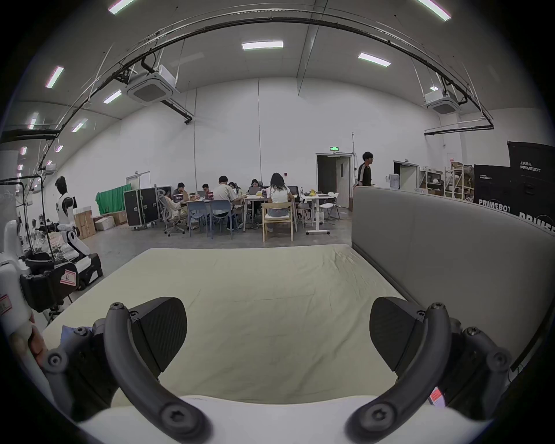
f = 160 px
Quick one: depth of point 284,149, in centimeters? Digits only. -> 559.1
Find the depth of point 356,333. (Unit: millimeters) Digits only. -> 488
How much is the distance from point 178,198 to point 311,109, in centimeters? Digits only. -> 555.6
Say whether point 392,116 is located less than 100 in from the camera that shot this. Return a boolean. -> false
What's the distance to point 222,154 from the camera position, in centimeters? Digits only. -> 554.4
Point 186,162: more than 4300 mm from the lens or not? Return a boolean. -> true
